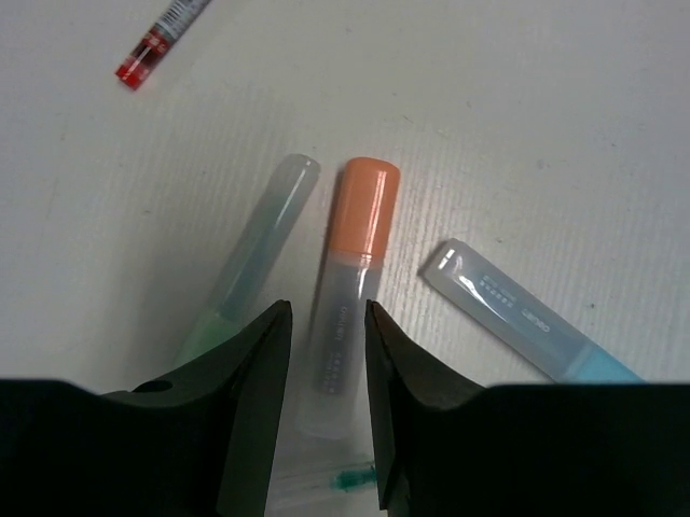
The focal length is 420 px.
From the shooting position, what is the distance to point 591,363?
0.586ft

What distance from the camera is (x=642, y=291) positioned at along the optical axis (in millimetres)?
197

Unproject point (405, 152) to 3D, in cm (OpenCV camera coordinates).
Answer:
(2.7, -5.1, 19.2)

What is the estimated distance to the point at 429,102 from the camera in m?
0.193

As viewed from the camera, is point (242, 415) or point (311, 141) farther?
point (311, 141)

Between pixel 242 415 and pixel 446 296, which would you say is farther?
pixel 446 296

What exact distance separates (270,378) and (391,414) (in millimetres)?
44

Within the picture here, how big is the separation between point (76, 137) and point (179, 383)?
0.517 feet

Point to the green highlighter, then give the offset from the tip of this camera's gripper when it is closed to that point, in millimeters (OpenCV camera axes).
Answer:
(256, 253), offset (-31, -21, 27)

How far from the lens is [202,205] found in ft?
0.606

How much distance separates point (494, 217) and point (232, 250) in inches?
4.69

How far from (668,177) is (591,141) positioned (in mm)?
42

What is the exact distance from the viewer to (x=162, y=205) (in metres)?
0.183

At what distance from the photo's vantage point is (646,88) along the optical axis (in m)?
0.201

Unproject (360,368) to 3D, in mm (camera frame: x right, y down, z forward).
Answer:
(7, 46, 187)

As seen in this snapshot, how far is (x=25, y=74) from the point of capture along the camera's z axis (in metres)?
0.181

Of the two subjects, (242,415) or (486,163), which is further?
(486,163)

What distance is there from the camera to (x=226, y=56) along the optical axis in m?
0.188
